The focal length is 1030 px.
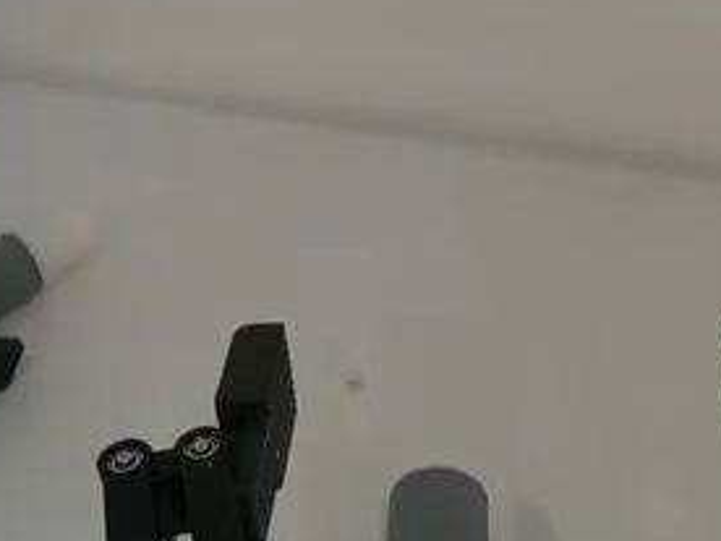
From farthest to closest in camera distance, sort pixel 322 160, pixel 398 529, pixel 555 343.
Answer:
pixel 322 160, pixel 555 343, pixel 398 529

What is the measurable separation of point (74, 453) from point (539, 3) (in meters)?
0.25

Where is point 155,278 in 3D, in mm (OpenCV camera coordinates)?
(-76, 3, 397)

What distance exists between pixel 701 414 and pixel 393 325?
0.11 meters

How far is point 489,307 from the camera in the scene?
37.5cm

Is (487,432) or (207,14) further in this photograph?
(207,14)

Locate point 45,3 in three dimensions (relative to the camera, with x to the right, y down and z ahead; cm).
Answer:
(-15.1, -12.9, 50.7)

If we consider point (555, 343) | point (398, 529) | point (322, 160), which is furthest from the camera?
point (322, 160)

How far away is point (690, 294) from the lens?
14.80 inches

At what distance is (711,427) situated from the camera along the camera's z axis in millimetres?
328

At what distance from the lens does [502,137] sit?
1.533 feet

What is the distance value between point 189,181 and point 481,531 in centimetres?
22.7

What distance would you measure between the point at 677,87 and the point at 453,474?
0.733 ft

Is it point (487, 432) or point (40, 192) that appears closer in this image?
point (487, 432)

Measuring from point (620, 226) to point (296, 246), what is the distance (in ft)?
0.43

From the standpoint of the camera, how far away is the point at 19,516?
1.042 ft

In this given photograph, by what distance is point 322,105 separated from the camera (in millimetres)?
493

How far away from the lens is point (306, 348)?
364 millimetres

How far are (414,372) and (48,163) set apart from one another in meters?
0.21

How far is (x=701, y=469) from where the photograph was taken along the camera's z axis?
0.32 meters

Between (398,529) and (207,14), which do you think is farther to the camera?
(207,14)

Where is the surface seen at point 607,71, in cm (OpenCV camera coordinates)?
(10.7, -8.6, 43.2)

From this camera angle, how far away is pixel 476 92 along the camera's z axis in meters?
0.46
